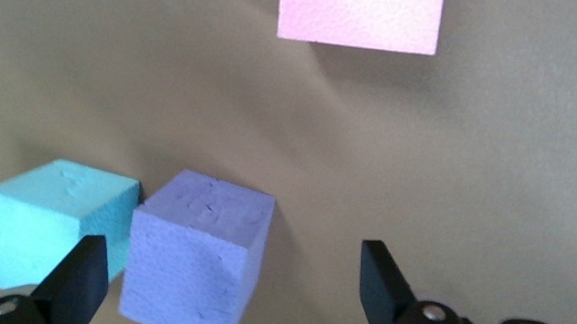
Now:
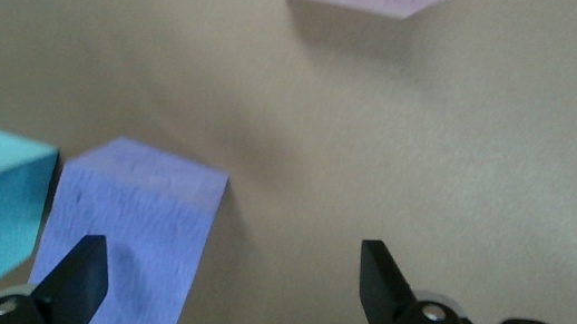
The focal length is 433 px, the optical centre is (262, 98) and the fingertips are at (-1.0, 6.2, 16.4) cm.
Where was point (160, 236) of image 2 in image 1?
[210, 264]
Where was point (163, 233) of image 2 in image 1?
[211, 262]
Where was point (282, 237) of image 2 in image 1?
[327, 248]
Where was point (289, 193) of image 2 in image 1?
[329, 210]
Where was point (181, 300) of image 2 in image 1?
[231, 312]
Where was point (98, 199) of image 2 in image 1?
[161, 236]
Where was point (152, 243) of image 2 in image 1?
[204, 269]
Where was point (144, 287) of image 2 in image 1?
[203, 302]
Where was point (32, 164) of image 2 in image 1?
[119, 198]
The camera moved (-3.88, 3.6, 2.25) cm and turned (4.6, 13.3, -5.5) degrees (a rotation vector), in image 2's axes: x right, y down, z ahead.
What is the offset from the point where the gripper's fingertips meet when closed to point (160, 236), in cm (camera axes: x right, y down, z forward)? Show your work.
Same point in image 1: (210, 264)
Lens distortion: small
Without the rotation = (210, 264) rotated by (-4.6, -13.3, 5.5) degrees = (80, 306)
Parallax in x = 80 - 160 = -80 px
Pixels from centre = 80 - 262 = -182 px
Depth = (focal length * move right - pixels from centre * move ahead) / parallax = (433 * (-3.88) - (-182) * 2.25) / (-80) = (-1680.04 - (-409.5)) / (-80) = -1270.54 / (-80) = 15.9 cm
Right of the camera = (x - centre x) * depth / focal length = (160 - 262) * 15.9 / 433 = -3.7 cm
Down from the camera = (y - centre y) * depth / focal length = (236 - 98) * 15.9 / 433 = 5.1 cm
Offset = (right, down, depth) - fingertips = (-3.7, 5.1, 15.9) - (-1.0, 6.2, 16.4) = (-2.7, -1.1, -0.5) cm
Would closing now pinch that exact spot? maybe
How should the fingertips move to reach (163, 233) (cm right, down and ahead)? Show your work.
Same point in image 1: (211, 262)
Lens distortion: small
Without the rotation = (211, 262) rotated by (-4.6, -13.3, 5.5) degrees = (81, 304)
Parallax in x = 81 - 163 = -82 px
Pixels from centre = 81 - 262 = -181 px
Depth = (focal length * move right - pixels from centre * move ahead) / parallax = (433 * (-3.88) - (-181) * 2.25) / (-82) = (-1680.04 - (-407.25)) / (-82) = -1272.79 / (-82) = 15.5 cm
Right of the camera = (x - centre x) * depth / focal length = (163 - 262) * 15.5 / 433 = -3.5 cm
Down from the camera = (y - centre y) * depth / focal length = (233 - 98) * 15.5 / 433 = 4.8 cm
Offset = (right, down, depth) - fingertips = (-3.5, 4.8, 15.5) - (-1.0, 6.2, 16.4) = (-2.5, -1.4, -0.9) cm
Would closing now pinch that exact spot? maybe
